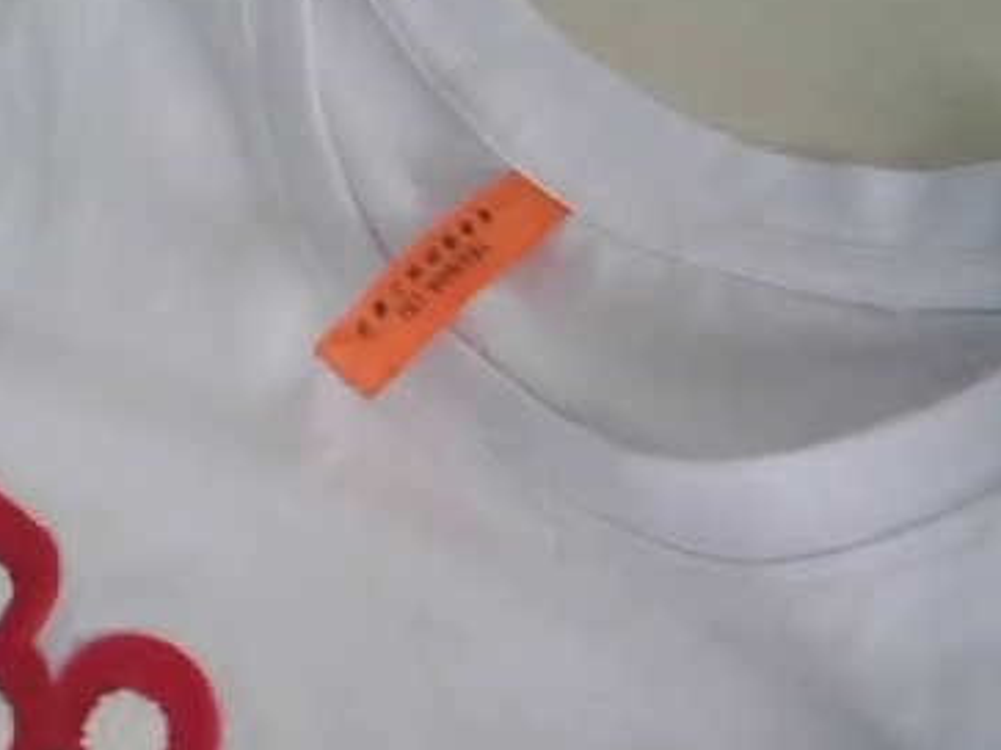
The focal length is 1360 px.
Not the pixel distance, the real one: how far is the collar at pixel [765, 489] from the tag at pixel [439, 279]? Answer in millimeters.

Approximately 68 mm

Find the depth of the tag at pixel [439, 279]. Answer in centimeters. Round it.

Approximately 24 cm

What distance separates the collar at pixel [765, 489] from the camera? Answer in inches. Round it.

Approximately 8 in

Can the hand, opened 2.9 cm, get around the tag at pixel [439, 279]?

Yes

